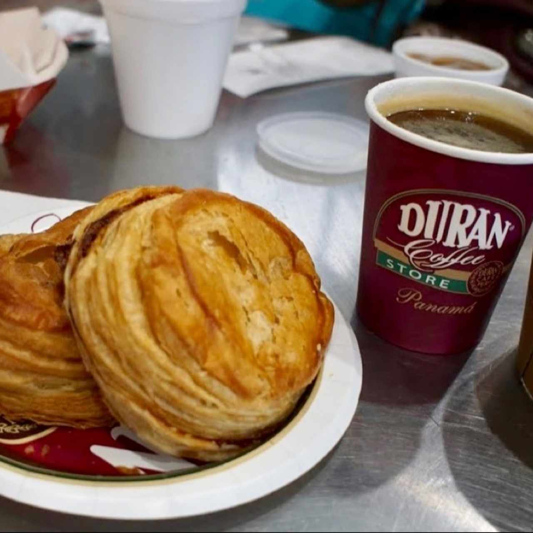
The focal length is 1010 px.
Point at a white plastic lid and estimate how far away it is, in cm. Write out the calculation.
Pixel: (316, 141)
Opposite edges: (258, 133), (367, 148)
Apparent span = √((367 - 258)² + (148 - 133)²) = 110 px
Real span ≈ 6.9 cm
Distance from the camera = focal length × real span / apparent span = 1010 × 6.9 / 110 = 63.4 cm
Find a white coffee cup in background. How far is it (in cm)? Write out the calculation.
Pixel: (447, 51)
Opposite edges: (392, 51), (508, 66)
Apparent span = √((508 - 392)² + (66 - 51)²) = 117 px
Real span ≈ 7.6 cm
Distance from the camera = focal length × real span / apparent span = 1010 × 7.6 / 117 = 65.6 cm
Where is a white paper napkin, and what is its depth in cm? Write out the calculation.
Pixel: (302, 64)
Opposite edges: (225, 73), (390, 54)
Apparent span = √((390 - 225)² + (73 - 54)²) = 166 px
Real span ≈ 12.4 cm
Distance from the camera = focal length × real span / apparent span = 1010 × 12.4 / 166 = 75.4 cm
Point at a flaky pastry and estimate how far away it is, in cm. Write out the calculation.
Pixel: (195, 317)
Opposite edges: (108, 198), (276, 426)
Apparent span = √((276 - 108)² + (426 - 198)²) = 283 px
Real span ≈ 11.1 cm
Distance from the camera = focal length × real span / apparent span = 1010 × 11.1 / 283 = 39.6 cm
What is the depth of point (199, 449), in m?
0.396
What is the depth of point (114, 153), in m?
0.602
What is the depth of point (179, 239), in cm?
39.7
